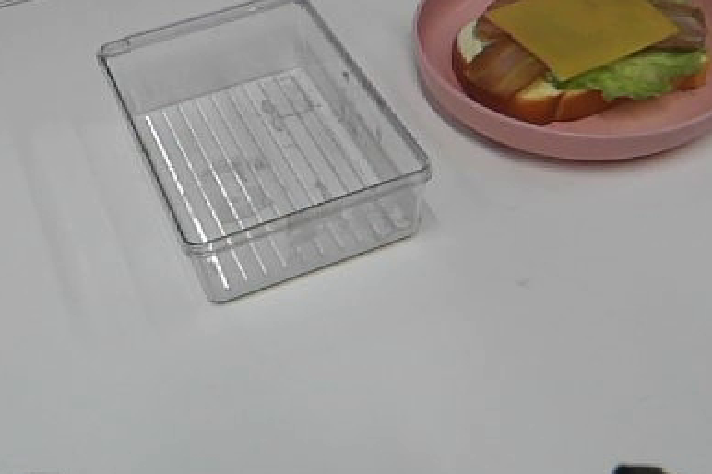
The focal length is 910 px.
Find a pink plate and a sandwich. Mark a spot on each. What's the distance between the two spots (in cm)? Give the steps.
Pink plate: pixel (635, 128), depth ≈ 53.4 cm
Sandwich: pixel (565, 50), depth ≈ 54.0 cm
Offset in the image plane ≈ 6.1 cm
Depth offset = 54.0 - 53.4 = 0.6 cm
Total distance = sqrt(offset in the image plane^2 + depth offset^2) = sqrt(6.1^2 + 0.6^2) = 6.1 cm
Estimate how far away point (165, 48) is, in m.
0.559
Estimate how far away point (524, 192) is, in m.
0.514
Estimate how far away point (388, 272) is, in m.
0.481
